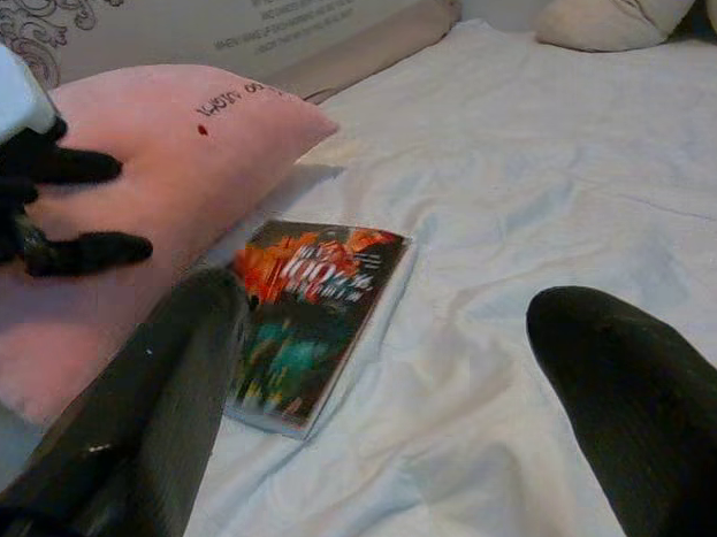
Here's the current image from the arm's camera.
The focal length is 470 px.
> please estimate depth for the spot at pixel (250, 398)
Measure in millimeters. Return JSON.
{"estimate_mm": 292}
> From this vantage point, how far off is the spot at pixel (54, 354) (millimeters)? Return JSON.
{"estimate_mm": 255}
> From the camera, how far is the spot at pixel (58, 278) (millimeters)? Return JSON.
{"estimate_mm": 273}
> Can you tell me whether the spot at pixel (475, 28) or the spot at pixel (45, 58) is closer to the camera? Return JSON.
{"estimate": "spot at pixel (45, 58)"}
> depth of the spot at pixel (222, 133)
Measure in millimeters. Return JSON.
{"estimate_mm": 388}
